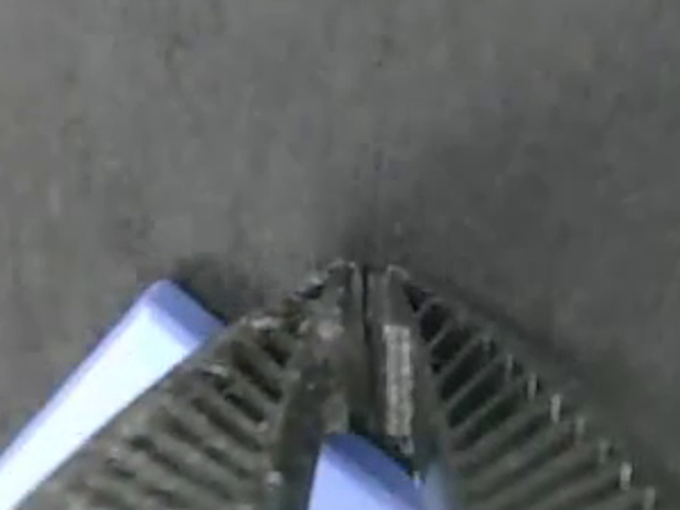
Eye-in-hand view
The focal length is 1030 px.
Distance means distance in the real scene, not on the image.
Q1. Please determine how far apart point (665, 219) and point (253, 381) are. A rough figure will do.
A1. approximately 49 mm

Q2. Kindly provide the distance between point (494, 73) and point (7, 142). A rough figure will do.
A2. approximately 55 mm

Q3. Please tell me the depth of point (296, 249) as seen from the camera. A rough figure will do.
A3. approximately 121 mm

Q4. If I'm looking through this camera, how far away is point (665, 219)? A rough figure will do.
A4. approximately 115 mm

